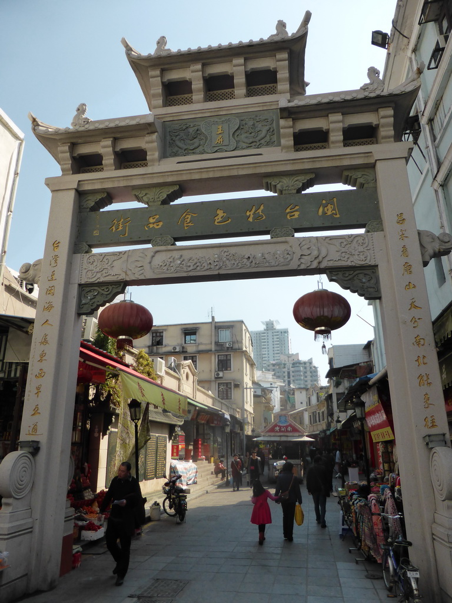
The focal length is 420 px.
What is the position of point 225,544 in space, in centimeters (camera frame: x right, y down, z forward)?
(-1, 455, 790)

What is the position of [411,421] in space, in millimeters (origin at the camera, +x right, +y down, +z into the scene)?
(2381, 1548, 5422)

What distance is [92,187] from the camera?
7422 millimetres

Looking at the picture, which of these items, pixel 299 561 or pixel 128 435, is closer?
pixel 299 561

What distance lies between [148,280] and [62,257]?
4.97ft

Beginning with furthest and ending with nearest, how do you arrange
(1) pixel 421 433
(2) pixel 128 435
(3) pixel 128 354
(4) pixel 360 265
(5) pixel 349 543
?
(3) pixel 128 354 → (2) pixel 128 435 → (5) pixel 349 543 → (4) pixel 360 265 → (1) pixel 421 433

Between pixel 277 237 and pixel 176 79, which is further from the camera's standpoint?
pixel 176 79

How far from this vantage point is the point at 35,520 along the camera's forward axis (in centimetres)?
569

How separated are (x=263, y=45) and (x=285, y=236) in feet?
12.0

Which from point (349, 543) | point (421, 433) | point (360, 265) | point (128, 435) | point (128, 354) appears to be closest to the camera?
point (421, 433)

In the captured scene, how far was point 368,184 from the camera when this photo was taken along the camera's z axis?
6836 millimetres

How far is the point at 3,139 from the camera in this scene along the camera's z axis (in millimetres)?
12953

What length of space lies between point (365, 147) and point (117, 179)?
13.8 feet

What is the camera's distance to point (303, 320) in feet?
21.4

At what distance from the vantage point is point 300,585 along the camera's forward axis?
552 centimetres

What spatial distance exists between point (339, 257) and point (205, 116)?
367cm

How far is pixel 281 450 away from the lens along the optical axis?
2833 centimetres

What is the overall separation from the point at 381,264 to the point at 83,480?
26.7ft

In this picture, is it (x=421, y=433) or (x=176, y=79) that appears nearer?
(x=421, y=433)

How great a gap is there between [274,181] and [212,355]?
34378mm

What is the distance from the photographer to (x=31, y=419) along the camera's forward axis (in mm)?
6188

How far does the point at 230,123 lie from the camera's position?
298 inches

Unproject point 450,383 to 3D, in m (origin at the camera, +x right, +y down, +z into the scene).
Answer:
(3.47, 1.27, 6.52)
